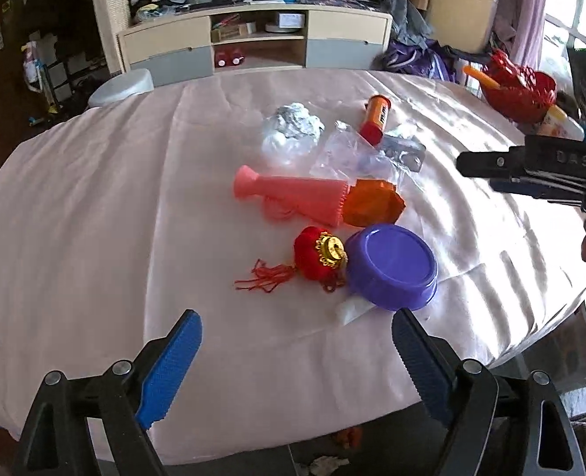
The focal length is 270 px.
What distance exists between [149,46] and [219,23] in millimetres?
387

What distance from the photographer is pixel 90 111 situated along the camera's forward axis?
1.229 feet

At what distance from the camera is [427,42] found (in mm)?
1216

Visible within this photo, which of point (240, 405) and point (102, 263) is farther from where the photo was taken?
point (102, 263)

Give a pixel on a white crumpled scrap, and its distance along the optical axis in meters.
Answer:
[324,466], 0.352 meters

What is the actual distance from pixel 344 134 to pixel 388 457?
50.1 centimetres

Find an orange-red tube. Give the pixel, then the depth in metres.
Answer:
[377,118], 0.283 metres

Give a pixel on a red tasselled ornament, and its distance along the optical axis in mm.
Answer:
[320,253], 167 mm

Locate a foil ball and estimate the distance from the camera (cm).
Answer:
(295, 125), 25.1 cm

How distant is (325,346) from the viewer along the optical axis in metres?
0.158

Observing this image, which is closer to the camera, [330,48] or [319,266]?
[319,266]

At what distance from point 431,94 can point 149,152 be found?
486 mm

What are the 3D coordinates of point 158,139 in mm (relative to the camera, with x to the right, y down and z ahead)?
(-165, -120, 288)

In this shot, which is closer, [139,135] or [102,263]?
[102,263]

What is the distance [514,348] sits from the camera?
15.2 cm

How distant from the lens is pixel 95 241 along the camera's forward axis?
0.197 m

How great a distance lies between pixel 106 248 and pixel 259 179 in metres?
0.146

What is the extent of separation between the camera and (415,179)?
10.09 inches

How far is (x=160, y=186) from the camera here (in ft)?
0.779

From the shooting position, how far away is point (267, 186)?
211 mm

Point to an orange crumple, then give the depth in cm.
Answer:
[370,202], 19.0 cm

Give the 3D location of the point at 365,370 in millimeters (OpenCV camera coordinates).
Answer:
(44, 82, 148)

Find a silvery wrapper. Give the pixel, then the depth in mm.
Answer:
(403, 152), 254 mm
